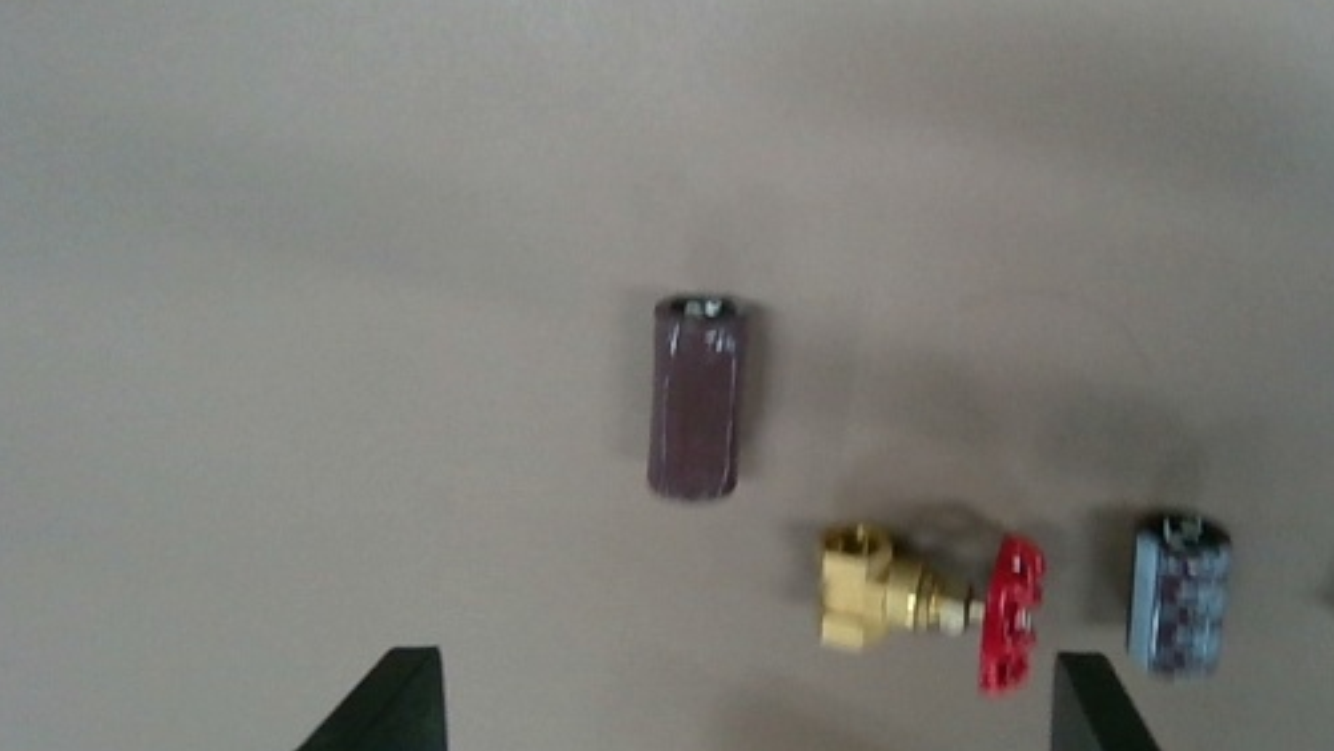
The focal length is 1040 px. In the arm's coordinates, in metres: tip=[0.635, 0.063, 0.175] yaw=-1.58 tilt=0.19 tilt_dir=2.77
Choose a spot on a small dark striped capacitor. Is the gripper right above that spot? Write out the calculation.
Small dark striped capacitor: at (1180, 587)
Going straight down, the gripper lands at: (816, 364)
Gap right in the picture ≈ 0.116 m
Gap up in the picture ≈ -0.066 m
Picture right, in the arm's axes = (cos(yaw), sin(yaw)) = (cos(-1.58), sin(-1.58)) = (-0.009, -1.000)
Picture up, in the arm's axes = (-sin(yaw), cos(yaw)) = (1.000, -0.009)
Move = gap right * picture right + gap up * picture up = 0.116 * (-0.009, -1.000) + (-0.066) * (1.000, -0.009) = (-0.067, -0.115) m
Target = tip + move = (0.635, 0.063) + (-0.067, -0.115) = (0.568, -0.052) m
Distance to move = sqrt((-0.067)^2 + (-0.115)^2) = 0.133 m
Lined up (within 0.02 m)? 0.133 >= 0.02, so no
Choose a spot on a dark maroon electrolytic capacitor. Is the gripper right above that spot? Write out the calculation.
Dark maroon electrolytic capacitor: at (701, 331)
Going straight down, the gripper lands at: (816, 364)
Gap right in the picture ≈ -0.032 m
Gap up in the picture ≈ 0.019 m
Picture right, in the arm's axes = (cos(yaw), sin(yaw)) = (cos(-1.58), sin(-1.58)) = (-0.009, -1.000)
Picture up, in the arm's axes = (-sin(yaw), cos(yaw)) = (1.000, -0.009)
Move = gap right * picture right + gap up * picture up = -0.032 * (-0.009, -1.000) + 0.019 * (1.000, -0.009) = (0.019, 0.032) m
Target = tip + move = (0.635, 0.063) + (0.019, 0.032) = (0.654, 0.095) m
Distance to move = sqrt(0.019^2 + 0.032^2) = 0.037 m
Lined up (within 0.02 m)? 0.037 >= 0.02, so no
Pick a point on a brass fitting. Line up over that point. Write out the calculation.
Brass fitting: at (877, 592)
Going straight down, the gripper lands at: (816, 364)
Gap right in the picture ≈ 0.020 m
Gap up in the picture ≈ -0.072 m
Picture right, in the arm's axes = (cos(yaw), sin(yaw)) = (cos(-1.58), sin(-1.58)) = (-0.009, -1.000)
Picture up, in the arm's axes = (-sin(yaw), cos(yaw)) = (1.000, -0.009)
Move = gap right * picture right + gap up * picture up = 0.020 * (-0.009, -1.000) + (-0.072) * (1.000, -0.009) = (-0.072, -0.019) m
Target = tip + move = (0.635, 0.063) + (-0.072, -0.019) = (0.563, 0.044) m
Distance to move = sqrt((-0.072)^2 + (-0.019)^2) = 0.074 m
Lined up before moving (within 0.02 m)? 0.074 >= 0.02, so no
